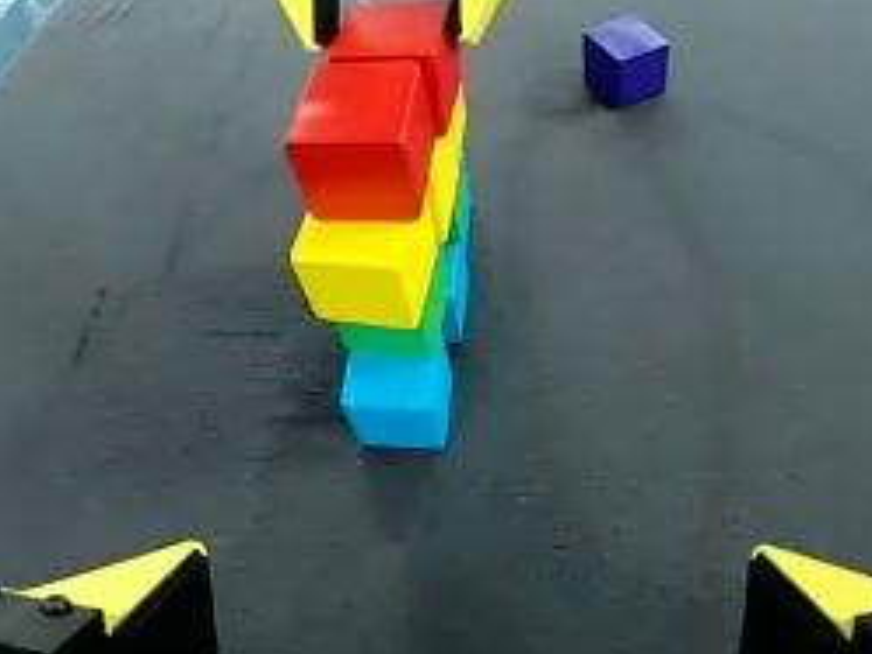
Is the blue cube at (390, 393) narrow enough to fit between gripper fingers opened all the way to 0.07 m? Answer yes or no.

Yes

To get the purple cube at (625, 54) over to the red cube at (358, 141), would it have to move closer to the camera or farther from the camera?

Closer

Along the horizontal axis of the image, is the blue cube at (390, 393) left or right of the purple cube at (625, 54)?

Left

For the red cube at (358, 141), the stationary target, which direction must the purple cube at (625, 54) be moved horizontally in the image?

Left

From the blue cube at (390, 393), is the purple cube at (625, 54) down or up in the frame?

Up

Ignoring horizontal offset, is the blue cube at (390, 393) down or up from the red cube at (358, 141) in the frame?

Down

